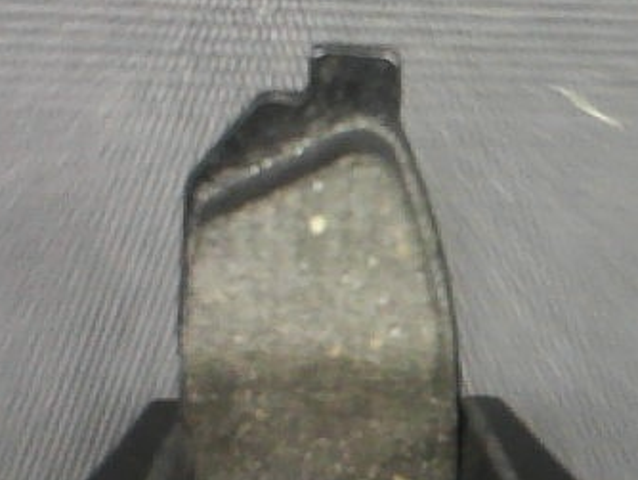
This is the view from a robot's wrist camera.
The distance between the camera and the spot at pixel (211, 140) comes out to 15.7 cm.
Between the spot at pixel (249, 167) and the spot at pixel (146, 264), the more distant from the lens is the spot at pixel (146, 264).
Between the spot at pixel (241, 465) and the spot at pixel (127, 394), the object deeper in the scene is the spot at pixel (127, 394).
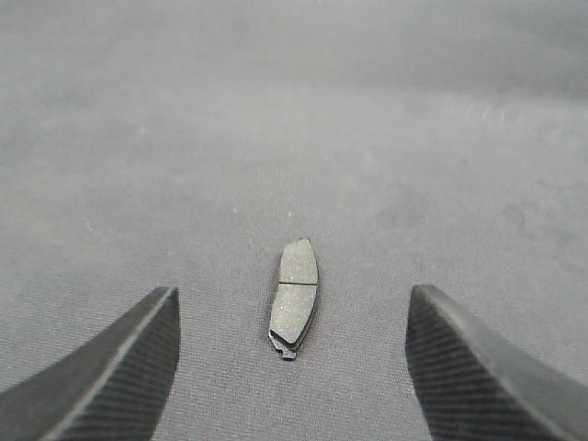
The distance between the camera and the spot at pixel (268, 394) comes out to 33.5 cm.
Between the spot at pixel (352, 166) and the spot at pixel (465, 399), the more distant from the lens is the spot at pixel (352, 166).
Between the spot at pixel (419, 115) and the spot at pixel (135, 22), the object deeper in the scene is the spot at pixel (135, 22).
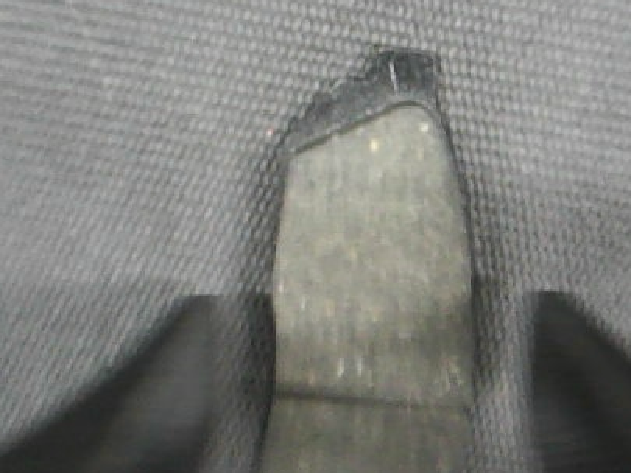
The distance between the camera and the spot at pixel (16, 324) comes out to 16.0 cm.
Between the spot at pixel (532, 408) and the spot at pixel (524, 296), the more distant from the lens is the spot at pixel (524, 296).
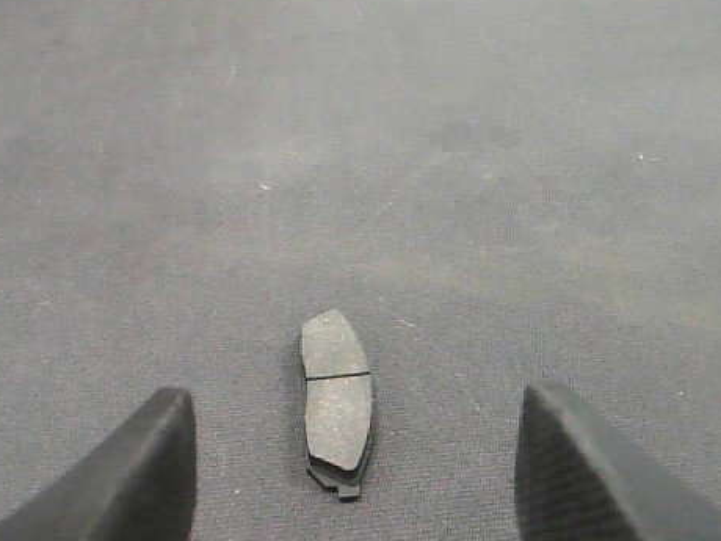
The distance between the camera and the spot at pixel (322, 322) comes out to 41.9 cm.
Between the spot at pixel (402, 141) and the spot at pixel (533, 298), the more distant from the lens is the spot at pixel (402, 141).
